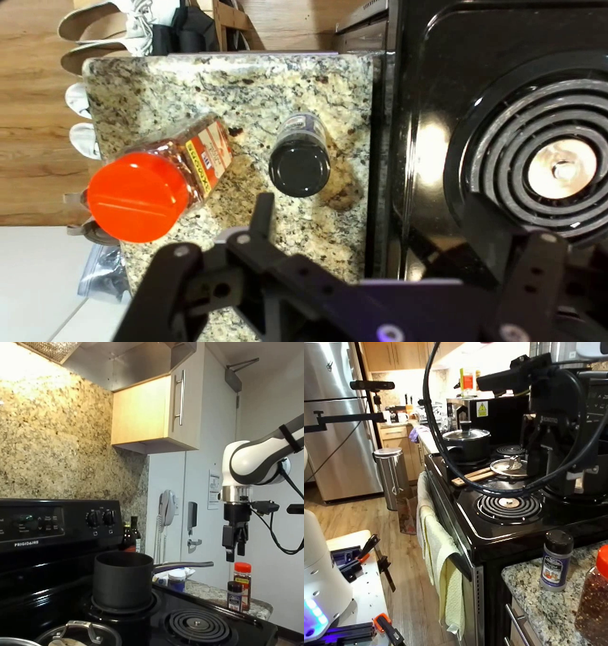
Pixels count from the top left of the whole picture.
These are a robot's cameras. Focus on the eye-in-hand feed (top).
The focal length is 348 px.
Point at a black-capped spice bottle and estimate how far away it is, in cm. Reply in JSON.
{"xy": [298, 161], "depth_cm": 24.1}
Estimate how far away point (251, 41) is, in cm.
111.3
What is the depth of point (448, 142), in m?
0.294
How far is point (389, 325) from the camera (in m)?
0.071
